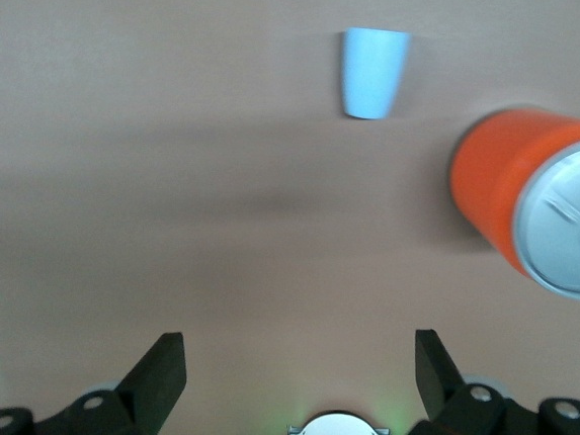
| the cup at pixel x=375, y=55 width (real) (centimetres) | 7.2 |
